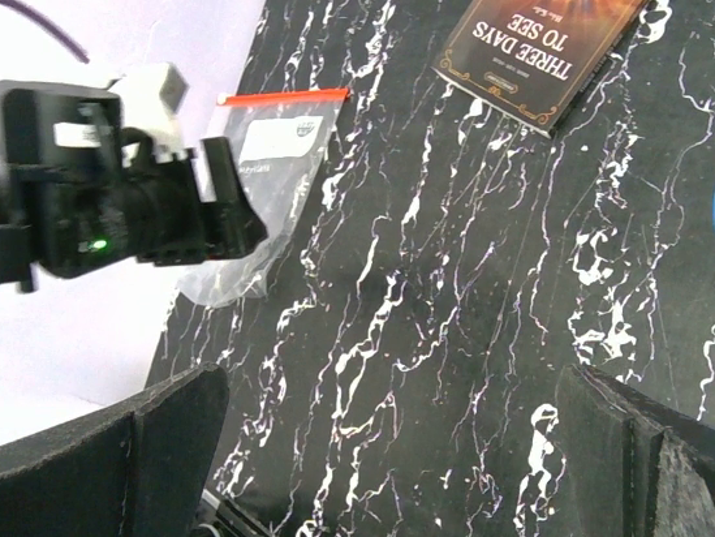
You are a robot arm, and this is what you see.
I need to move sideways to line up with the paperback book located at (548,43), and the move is five inches right.
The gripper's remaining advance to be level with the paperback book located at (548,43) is fifteen inches.
